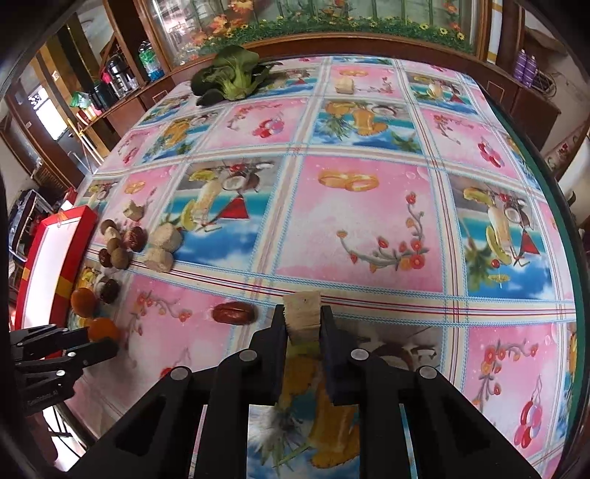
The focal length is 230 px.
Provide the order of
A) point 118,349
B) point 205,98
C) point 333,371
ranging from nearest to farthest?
point 333,371 < point 118,349 < point 205,98

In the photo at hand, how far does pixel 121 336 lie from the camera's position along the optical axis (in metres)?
0.15

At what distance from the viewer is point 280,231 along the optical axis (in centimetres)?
17.7

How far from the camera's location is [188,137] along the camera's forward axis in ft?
0.92

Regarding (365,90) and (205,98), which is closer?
(365,90)

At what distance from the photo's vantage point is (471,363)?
0.358 feet

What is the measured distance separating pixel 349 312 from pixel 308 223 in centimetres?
7.6

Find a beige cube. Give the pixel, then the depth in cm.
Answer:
(303,315), 10.7 cm

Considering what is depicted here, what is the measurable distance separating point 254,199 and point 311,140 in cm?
9.7

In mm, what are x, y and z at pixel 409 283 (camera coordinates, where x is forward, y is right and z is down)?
(144, 75, 21)

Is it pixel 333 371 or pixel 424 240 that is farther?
pixel 424 240

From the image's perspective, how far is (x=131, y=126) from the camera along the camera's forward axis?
106.4cm

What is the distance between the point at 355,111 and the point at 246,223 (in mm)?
209

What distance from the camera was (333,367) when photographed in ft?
0.24

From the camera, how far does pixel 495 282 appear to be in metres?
0.13

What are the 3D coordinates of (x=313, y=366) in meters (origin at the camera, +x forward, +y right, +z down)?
(0.129, 0.007, 0.070)

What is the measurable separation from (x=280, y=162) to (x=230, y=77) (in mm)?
222

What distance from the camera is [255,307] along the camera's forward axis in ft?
0.50
